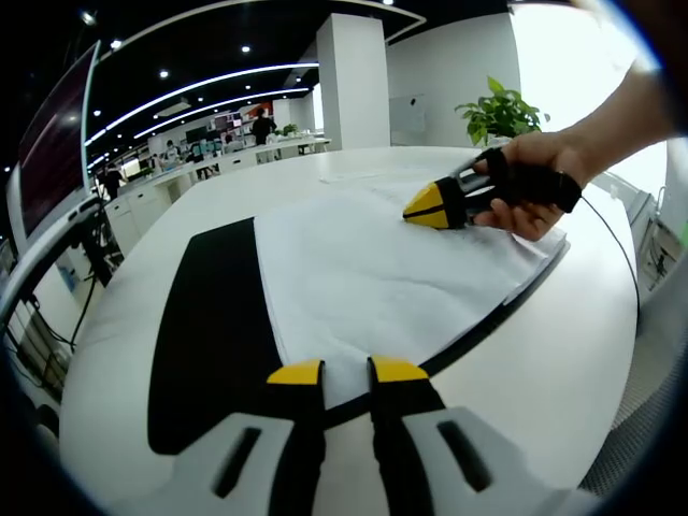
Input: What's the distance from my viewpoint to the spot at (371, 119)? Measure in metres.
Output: Measured from the camera, the spot at (371, 119) is 2.577 m away.
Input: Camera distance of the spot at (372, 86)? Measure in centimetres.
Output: From where the picture was taken, the spot at (372, 86) is about 232.1 cm away.
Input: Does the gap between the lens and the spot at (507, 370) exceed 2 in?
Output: yes
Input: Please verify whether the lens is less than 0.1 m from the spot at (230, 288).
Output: no
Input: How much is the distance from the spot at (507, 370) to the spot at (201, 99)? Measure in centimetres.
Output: The Euclidean distance from the spot at (507, 370) to the spot at (201, 99) measures 723.7 cm.
